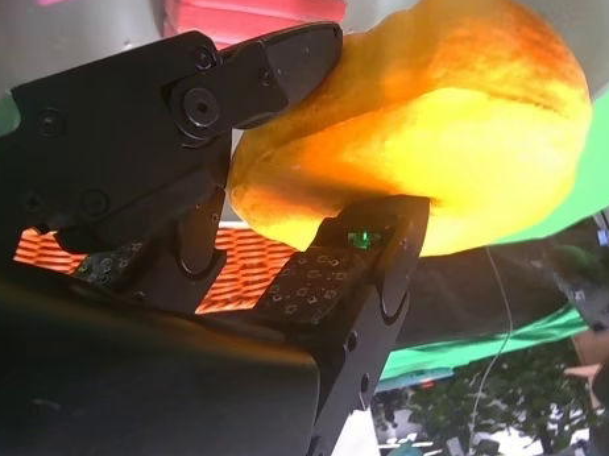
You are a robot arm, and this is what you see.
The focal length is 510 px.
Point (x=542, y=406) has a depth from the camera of 357 centimeters.
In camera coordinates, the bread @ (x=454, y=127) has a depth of 10 centimeters.
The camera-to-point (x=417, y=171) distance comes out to 12 centimeters.
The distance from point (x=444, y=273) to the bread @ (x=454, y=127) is 86 centimeters.
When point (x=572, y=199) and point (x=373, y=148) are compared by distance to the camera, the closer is point (x=373, y=148).
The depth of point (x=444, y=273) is 93 centimeters.
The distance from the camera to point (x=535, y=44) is 11 centimeters.
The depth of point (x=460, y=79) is 10 centimeters.
